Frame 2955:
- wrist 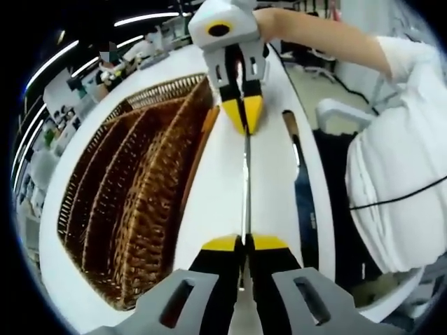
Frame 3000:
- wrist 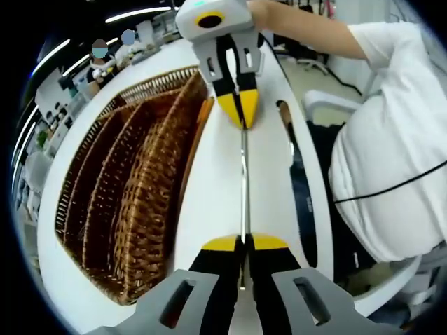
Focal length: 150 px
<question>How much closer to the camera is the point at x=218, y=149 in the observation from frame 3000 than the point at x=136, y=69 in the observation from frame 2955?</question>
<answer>77.0 cm</answer>
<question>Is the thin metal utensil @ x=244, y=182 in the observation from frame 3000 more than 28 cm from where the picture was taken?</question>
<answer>No</answer>
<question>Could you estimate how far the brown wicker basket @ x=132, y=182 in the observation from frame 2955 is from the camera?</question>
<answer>17.3 cm</answer>
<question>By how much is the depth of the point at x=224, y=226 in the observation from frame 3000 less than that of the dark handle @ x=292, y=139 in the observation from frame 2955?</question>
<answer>4.2 cm</answer>
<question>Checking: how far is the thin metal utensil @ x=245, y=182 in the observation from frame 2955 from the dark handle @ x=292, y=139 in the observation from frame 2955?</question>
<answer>8.3 cm</answer>
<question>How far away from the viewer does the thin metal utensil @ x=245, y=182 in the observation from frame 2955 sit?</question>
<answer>14.7 cm</answer>
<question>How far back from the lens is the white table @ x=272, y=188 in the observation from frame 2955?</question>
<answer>13.8 cm</answer>
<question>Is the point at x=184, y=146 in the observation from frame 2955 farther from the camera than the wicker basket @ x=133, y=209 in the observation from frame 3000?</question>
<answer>Yes</answer>
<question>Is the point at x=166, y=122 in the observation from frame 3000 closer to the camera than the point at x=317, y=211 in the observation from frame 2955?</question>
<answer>No</answer>
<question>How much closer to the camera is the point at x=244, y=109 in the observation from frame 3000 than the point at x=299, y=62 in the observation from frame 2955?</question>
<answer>167.9 cm</answer>
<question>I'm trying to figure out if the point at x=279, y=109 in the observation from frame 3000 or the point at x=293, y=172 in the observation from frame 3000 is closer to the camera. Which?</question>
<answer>The point at x=293, y=172 in the observation from frame 3000</answer>
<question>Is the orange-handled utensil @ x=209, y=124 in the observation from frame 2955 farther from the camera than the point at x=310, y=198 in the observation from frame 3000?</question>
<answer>Yes</answer>
